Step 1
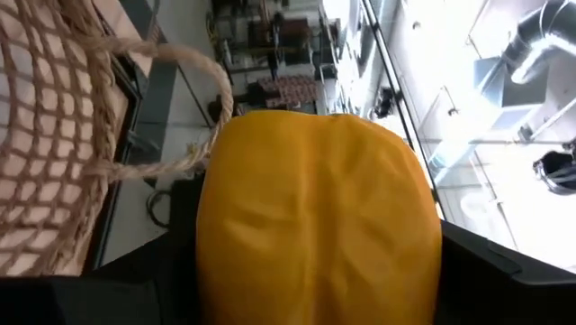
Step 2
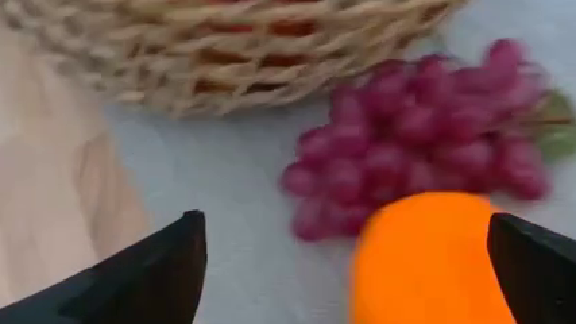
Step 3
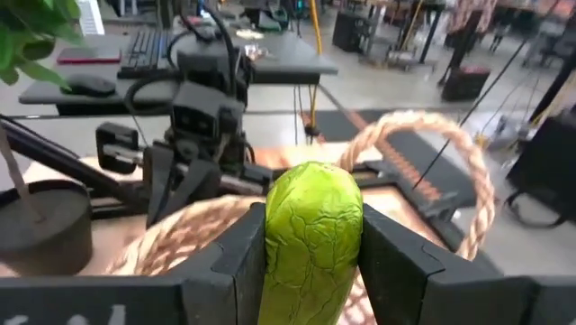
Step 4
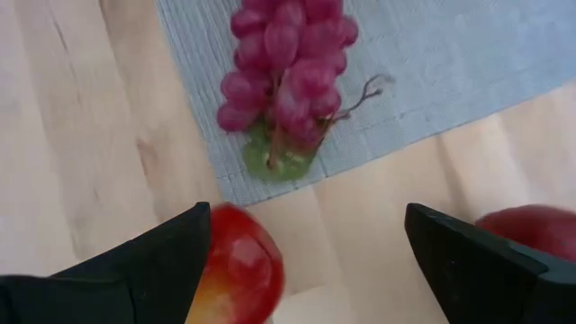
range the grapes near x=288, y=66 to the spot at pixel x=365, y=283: 13.1 centimetres
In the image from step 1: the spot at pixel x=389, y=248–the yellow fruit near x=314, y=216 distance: 1.9 centimetres
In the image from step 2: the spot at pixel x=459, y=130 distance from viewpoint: 17.4 centimetres
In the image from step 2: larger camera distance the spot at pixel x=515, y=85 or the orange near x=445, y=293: the spot at pixel x=515, y=85
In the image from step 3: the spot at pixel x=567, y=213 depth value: 186.3 centimetres
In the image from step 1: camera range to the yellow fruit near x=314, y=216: 7.2 centimetres
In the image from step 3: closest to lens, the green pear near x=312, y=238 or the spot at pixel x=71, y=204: the green pear near x=312, y=238
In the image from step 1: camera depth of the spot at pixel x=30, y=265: 22.5 centimetres
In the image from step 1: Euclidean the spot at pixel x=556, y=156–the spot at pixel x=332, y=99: 330.9 centimetres
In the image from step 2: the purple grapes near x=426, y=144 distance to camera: 17.9 centimetres
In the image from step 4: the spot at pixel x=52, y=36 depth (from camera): 17.0 centimetres
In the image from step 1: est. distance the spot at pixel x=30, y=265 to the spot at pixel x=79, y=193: 6.3 centimetres
